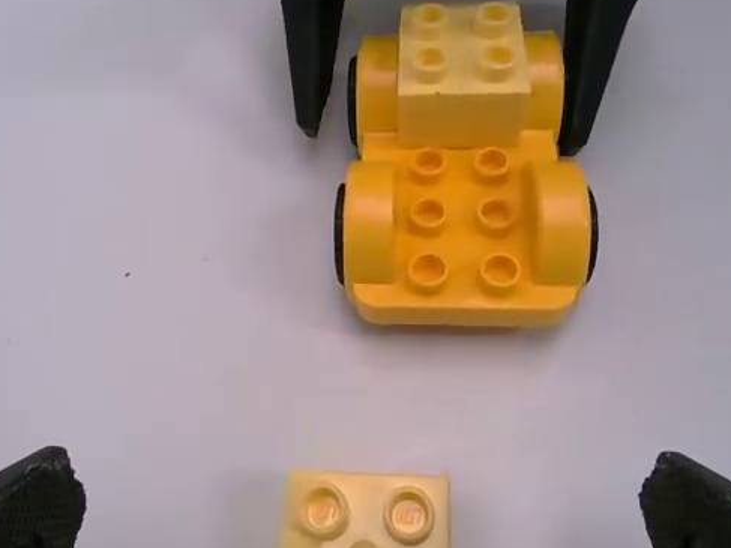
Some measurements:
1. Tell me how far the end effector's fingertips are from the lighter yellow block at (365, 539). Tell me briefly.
Roughly 19 millimeters.
